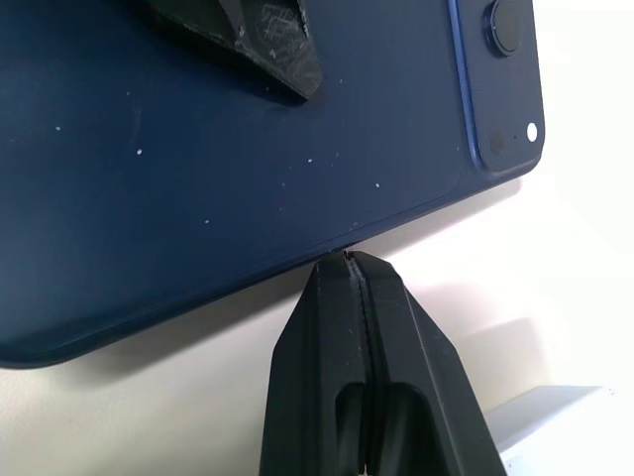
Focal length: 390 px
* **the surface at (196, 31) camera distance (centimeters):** 7
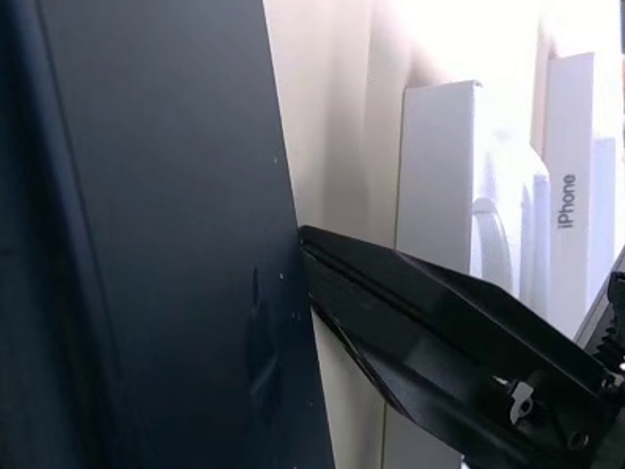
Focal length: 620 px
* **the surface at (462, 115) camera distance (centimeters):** 16
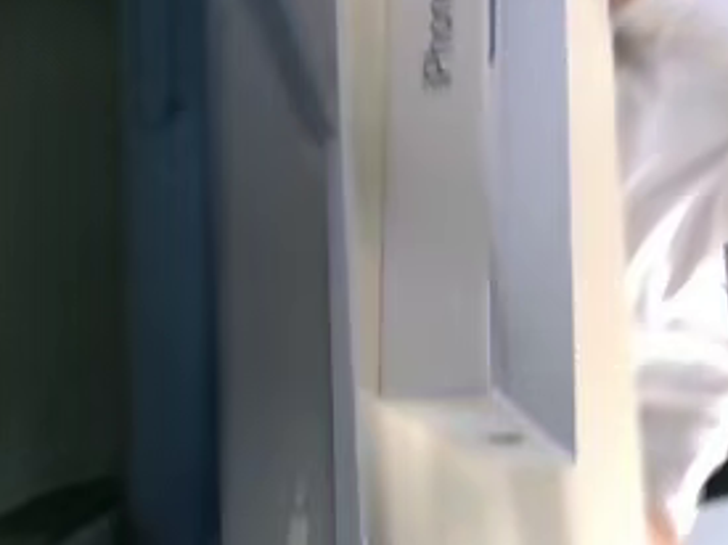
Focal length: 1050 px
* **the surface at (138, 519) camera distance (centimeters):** 8
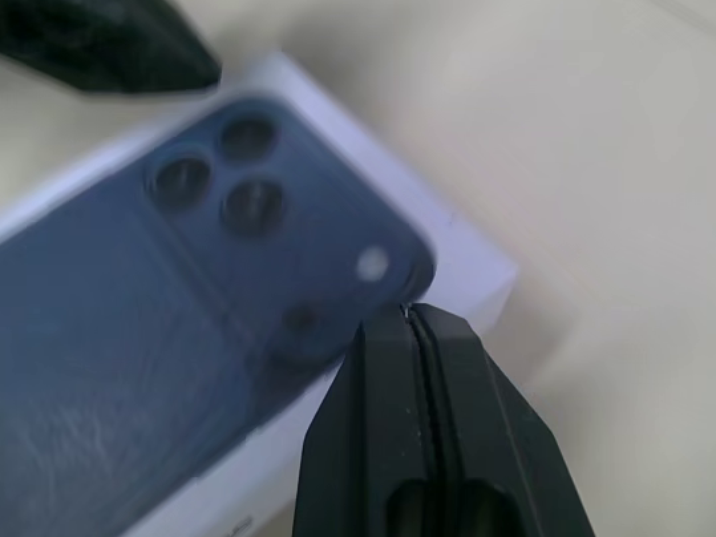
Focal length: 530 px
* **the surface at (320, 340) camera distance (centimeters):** 10
